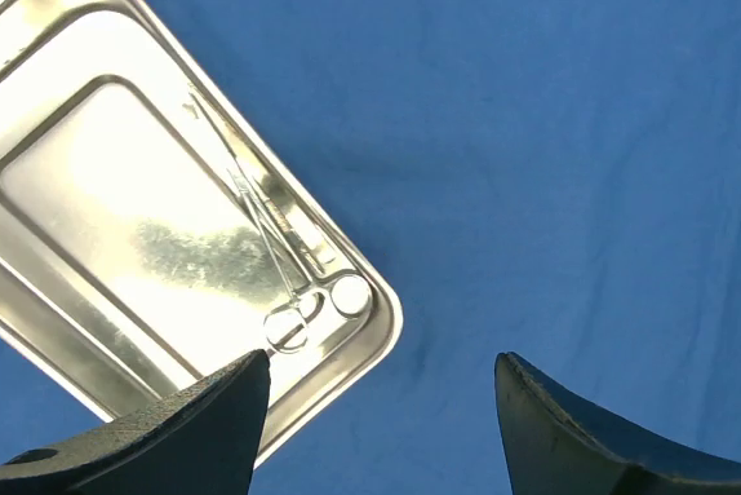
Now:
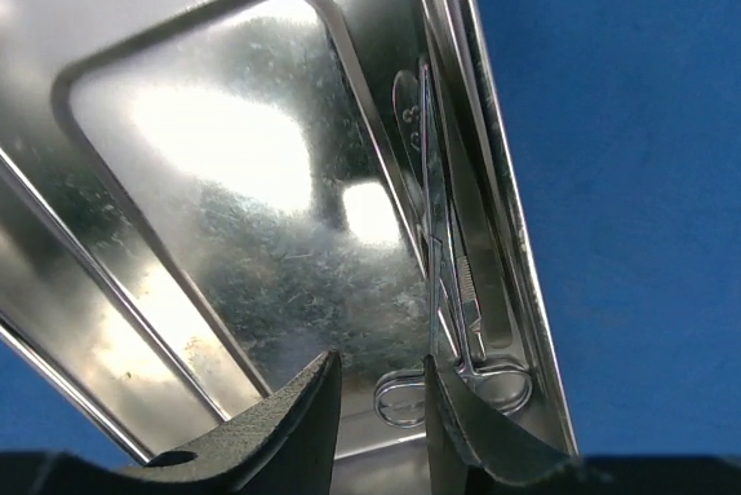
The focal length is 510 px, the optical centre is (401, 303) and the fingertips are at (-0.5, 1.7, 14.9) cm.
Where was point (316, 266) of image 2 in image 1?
[180, 240]
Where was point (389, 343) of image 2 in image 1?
[252, 284]
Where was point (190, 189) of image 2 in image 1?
[85, 214]
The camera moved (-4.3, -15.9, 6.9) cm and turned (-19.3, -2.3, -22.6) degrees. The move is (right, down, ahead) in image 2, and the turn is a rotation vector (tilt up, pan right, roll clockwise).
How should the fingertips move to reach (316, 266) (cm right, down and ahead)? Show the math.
Same point in image 1: (180, 240)
Lens distortion: small
Corrected for the turn = (180, 240) rotated by (19.3, 2.3, 22.6) degrees = (257, -33)
Shift in y = -33 - 266 = -299 px
Pixels from centre = -33 - 303 = -336 px
Depth = (focal length * move down - pixels from centre * move ahead) / shift = (510 * (-15.9) - (-336) * 6.9) / (-299) = (-8109 - (-2318.4)) / (-299) = -5790.6 / (-299) = 19.4 cm
Right of the camera = (x - centre x) * depth / focal length = (316 - 401) * 19.4 / 510 = -3.2 cm
Down from the camera = (y - centre y) * depth / focal length = (266 - 303) * 19.4 / 510 = -1.4 cm
From the fingertips = (right, down, depth) - fingertips = (-3.2, -1.4, 19.4) - (-0.5, 1.7, 14.9) = (-2.7, -3.1, 4.5) cm
Would the fingertips close on that exact spot? no
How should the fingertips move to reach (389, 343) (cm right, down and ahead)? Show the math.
Same point in image 1: (252, 284)
Lens distortion: small
Corrected for the turn = (252, 284) rotated by (19.3, 2.3, 22.6) degrees = (317, 50)
Shift in y = 50 - 343 = -293 px
Pixels from centre = 50 - 303 = -253 px
Depth = (focal length * move down - pixels from centre * move ahead) / shift = (510 * (-15.9) - (-253) * 6.9) / (-293) = (-8109 - (-1745.7)) / (-293) = -6363.3 / (-293) = 21.7 cm
Right of the camera = (x - centre x) * depth / focal length = (389 - 401) * 21.7 / 510 = -0.5 cm
Down from the camera = (y - centre y) * depth / focal length = (343 - 303) * 21.7 / 510 = 1.7 cm
From the fingertips = (right, down, depth) - fingertips = (-0.5, 1.7, 21.7) - (-0.5, 1.7, 14.9) = (0.0, 0.0, 6.8) cm
Would the fingertips close on that exact spot? no
